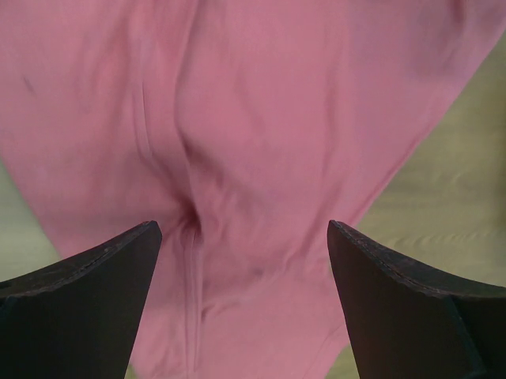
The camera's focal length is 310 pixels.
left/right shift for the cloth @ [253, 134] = right 0.5 cm
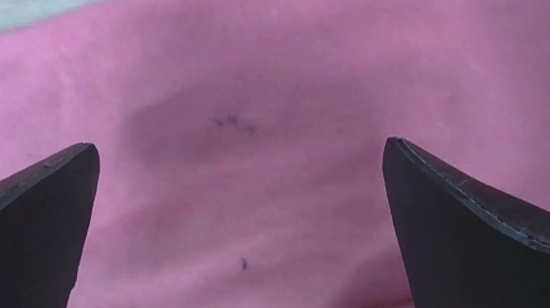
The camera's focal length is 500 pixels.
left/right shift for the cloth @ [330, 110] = right 3.0 cm
